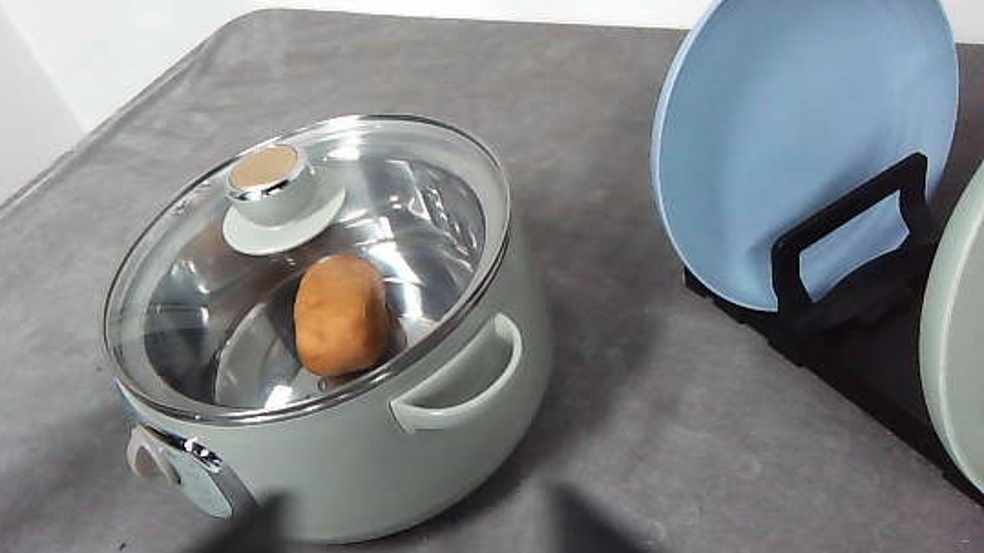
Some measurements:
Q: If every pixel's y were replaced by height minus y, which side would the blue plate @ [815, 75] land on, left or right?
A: right
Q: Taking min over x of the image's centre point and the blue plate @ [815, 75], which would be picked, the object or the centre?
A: the centre
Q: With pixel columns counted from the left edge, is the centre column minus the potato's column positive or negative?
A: positive
